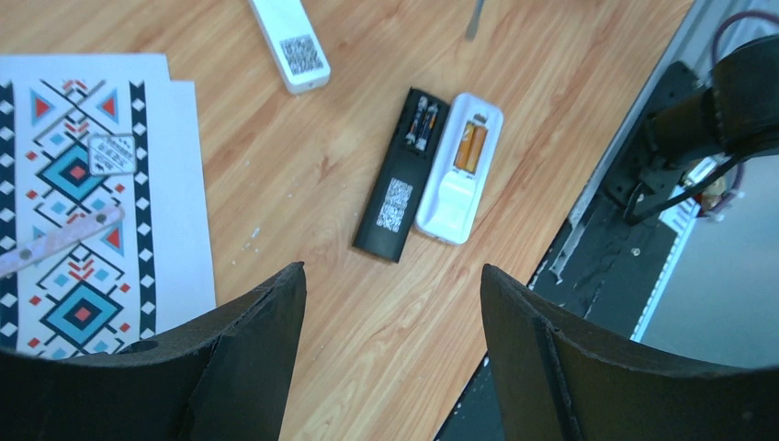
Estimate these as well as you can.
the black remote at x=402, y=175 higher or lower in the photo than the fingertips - Higher
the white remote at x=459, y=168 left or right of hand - Right
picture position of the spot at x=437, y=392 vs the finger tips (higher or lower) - Lower
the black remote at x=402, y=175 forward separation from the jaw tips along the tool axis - 6 inches
